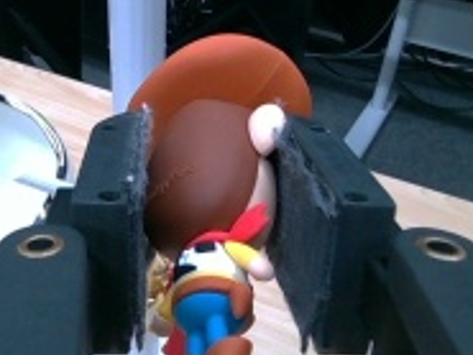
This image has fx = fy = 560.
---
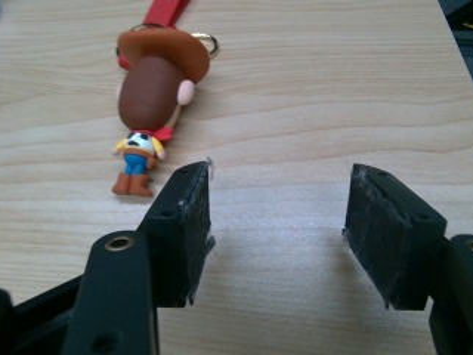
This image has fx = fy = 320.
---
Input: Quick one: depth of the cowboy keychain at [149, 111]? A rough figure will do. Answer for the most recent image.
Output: Looks like 13 cm.
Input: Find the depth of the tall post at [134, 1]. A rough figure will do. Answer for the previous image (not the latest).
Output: It's about 18 cm away.
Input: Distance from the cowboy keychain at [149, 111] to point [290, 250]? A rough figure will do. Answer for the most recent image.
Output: My estimate is 8 cm.
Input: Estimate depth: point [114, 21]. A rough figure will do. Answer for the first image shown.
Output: 19 cm from the camera.
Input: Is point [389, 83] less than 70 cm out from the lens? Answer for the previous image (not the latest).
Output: No
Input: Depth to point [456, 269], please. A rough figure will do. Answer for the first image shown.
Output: I'd say 7 cm.
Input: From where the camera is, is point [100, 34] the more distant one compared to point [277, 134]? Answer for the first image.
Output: Yes
